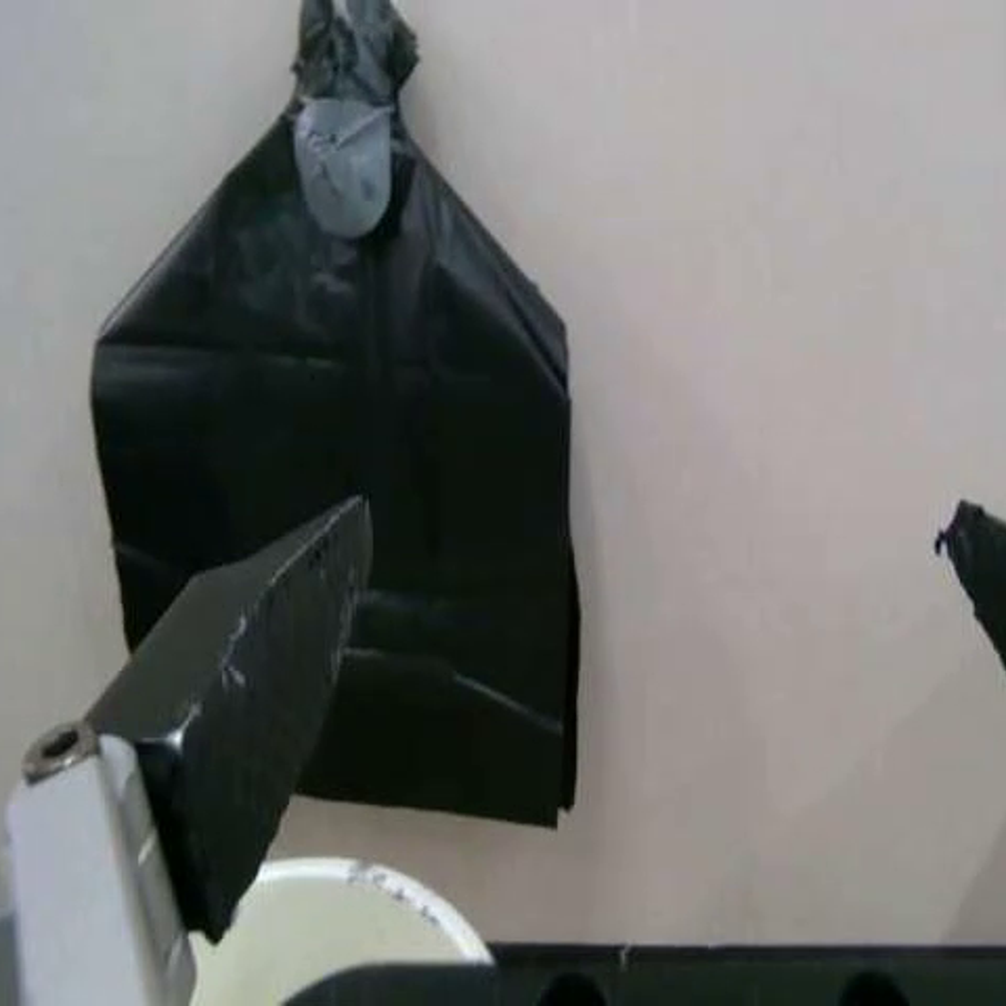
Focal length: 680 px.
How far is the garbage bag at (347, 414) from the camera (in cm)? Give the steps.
True size ~ 29.9 cm
Edge pixels: (95, 425), (569, 405)
Apparent size = sqrt((569 - 95)**2 + (425 - 405)**2) = 474 px
Depth = focal length * true size / apparent size = 680 * 29.9 / 474 = 42.9 cm
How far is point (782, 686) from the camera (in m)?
0.54
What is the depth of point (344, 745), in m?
0.47
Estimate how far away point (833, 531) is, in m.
0.51
